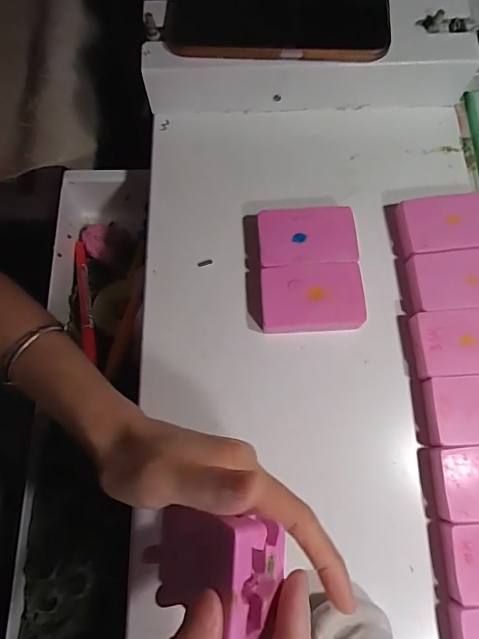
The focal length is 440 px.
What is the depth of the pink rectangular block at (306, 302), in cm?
31.4
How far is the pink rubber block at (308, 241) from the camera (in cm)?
32.8
